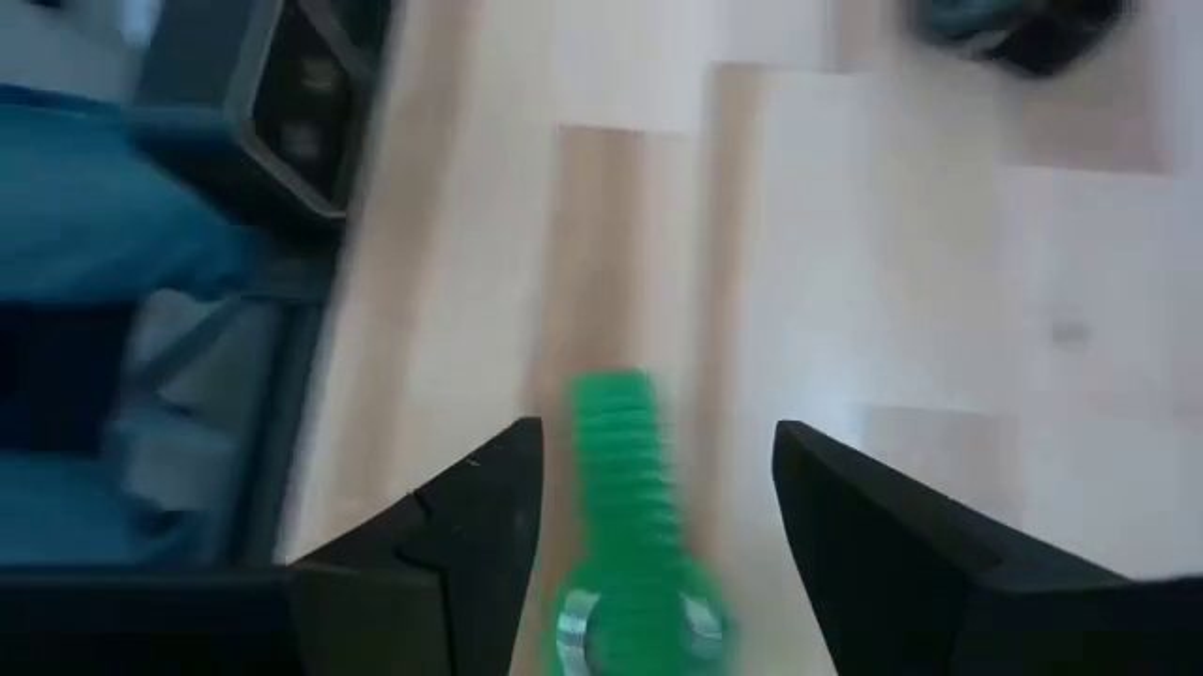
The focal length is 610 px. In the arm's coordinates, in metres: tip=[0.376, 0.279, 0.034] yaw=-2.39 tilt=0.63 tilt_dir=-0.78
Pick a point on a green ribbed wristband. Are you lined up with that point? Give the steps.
Green ribbed wristband: pixel (632, 530)
Where the gripper would land if lowered straight down: (651, 458)
Error right in the picture: about -0.004 m
Error up in the picture: about -0.015 m
Picture right, in the arm's axes = (cos(yaw), sin(yaw)) = (cos(-2.39), sin(-2.39)) = (-0.731, -0.683)
Picture up, in the arm's axes = (-sin(yaw), cos(yaw)) = (0.683, -0.731)
Move = error right * picture right + error up * picture up = -0.004 * (-0.731, -0.683) + (-0.015) * (0.683, -0.731) = (-0.007, 0.014) m
Goal = tip + move = (0.376, 0.279) + (-0.007, 0.014) = (0.369, 0.293) m
Distance to move = sqrt((-0.007)^2 + 0.014^2) = 0.016 m
Lined up (within 0.02 m)? 0.016 < 0.02, so yes
